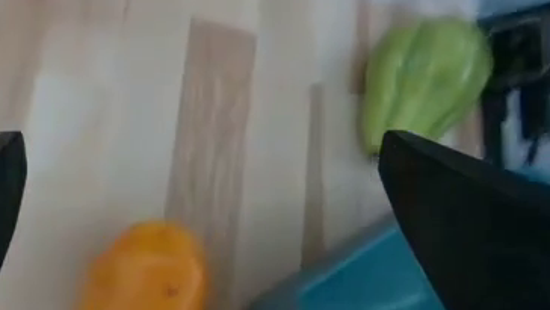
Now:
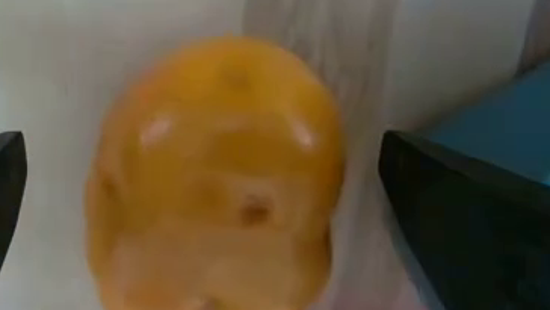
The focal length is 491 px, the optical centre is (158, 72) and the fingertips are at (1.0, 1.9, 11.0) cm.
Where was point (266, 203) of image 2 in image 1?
[177, 286]
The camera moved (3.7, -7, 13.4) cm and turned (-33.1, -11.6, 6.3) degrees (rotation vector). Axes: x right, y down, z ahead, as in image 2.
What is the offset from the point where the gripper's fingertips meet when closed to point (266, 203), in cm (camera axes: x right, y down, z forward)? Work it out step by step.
Same point in image 1: (177, 286)
Lens distortion: small
Corrected for the turn = (177, 286) rotated by (33.1, 11.6, -6.3) degrees = (284, -18)
Parallax in y = -18 - 203 = -221 px
Pixels from centre = -18 - 72 = -90 px
Depth = (focal length × move down - pixels from centre × move ahead) / parallax = (491 × (-7) - (-90) × 13.4) / (-221) = (-3437 - (-1206)) / (-221) = -2231 / (-221) = 10.1 cm
Right of the camera = (x - centre x) × depth / focal length = (266 - 158) × 10.1 / 491 = 2.2 cm
Down from the camera = (y - centre y) × depth / focal length = (203 - 72) × 10.1 / 491 = 2.7 cm
Offset = (right, down, depth) - fingertips = (2.2, 2.7, 10.1) - (1.0, 1.9, 11.0) = (1.2, 0.8, -0.9) cm
Between the fingers? yes
